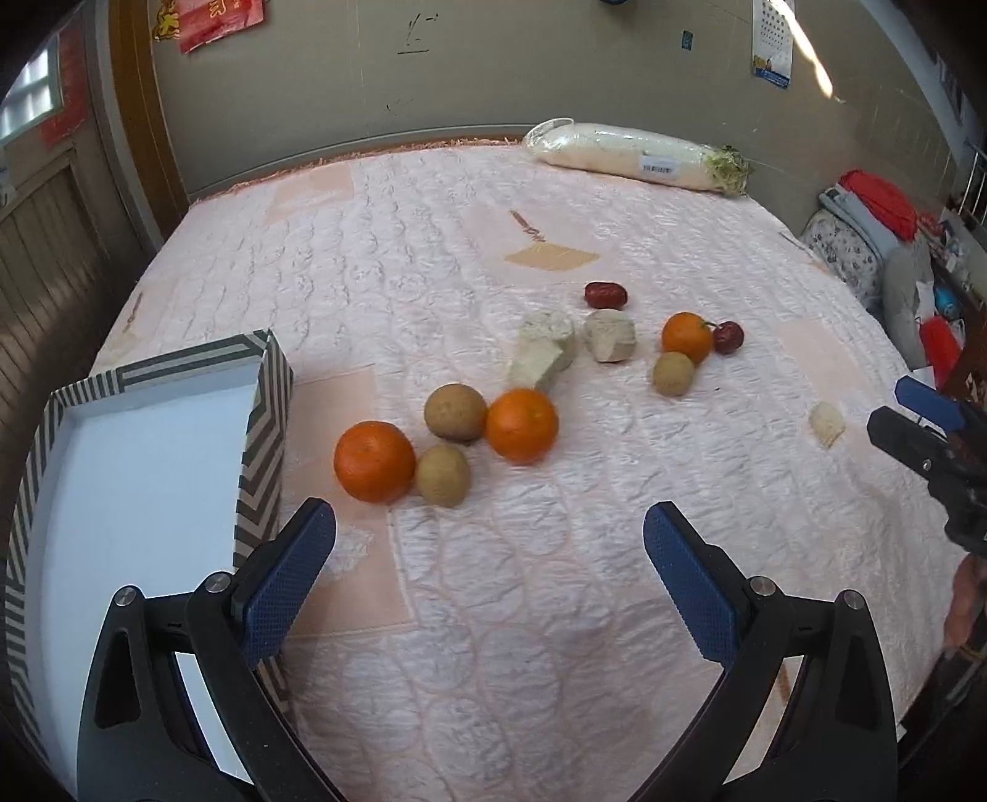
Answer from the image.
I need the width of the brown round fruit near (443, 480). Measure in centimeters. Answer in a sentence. A grasp on the brown round fruit near (443, 480) requires a jaw opening of about 2 centimeters.
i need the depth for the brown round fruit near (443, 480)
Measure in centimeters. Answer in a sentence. From where the picture was taken, the brown round fruit near (443, 480) is about 15 centimeters away.
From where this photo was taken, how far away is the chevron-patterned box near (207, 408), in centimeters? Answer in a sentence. The camera sees the chevron-patterned box near (207, 408) at a depth of 18 centimeters.
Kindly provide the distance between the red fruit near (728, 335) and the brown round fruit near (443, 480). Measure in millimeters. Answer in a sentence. The red fruit near (728, 335) and the brown round fruit near (443, 480) are 203 millimeters apart.
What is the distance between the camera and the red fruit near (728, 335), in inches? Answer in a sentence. The distance from the camera to the red fruit near (728, 335) is 8 inches.
